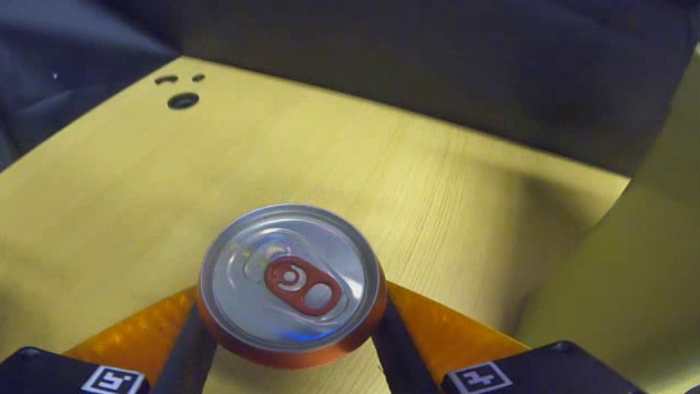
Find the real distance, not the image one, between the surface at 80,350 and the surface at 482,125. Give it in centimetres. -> 49.5cm.
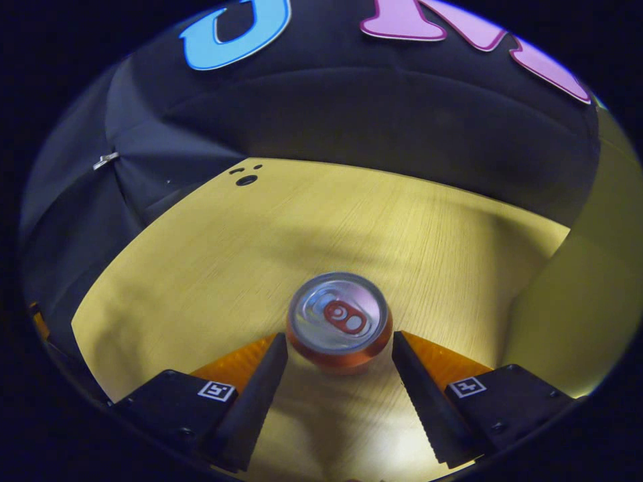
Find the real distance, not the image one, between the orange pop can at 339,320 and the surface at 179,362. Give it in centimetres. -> 23.0cm.
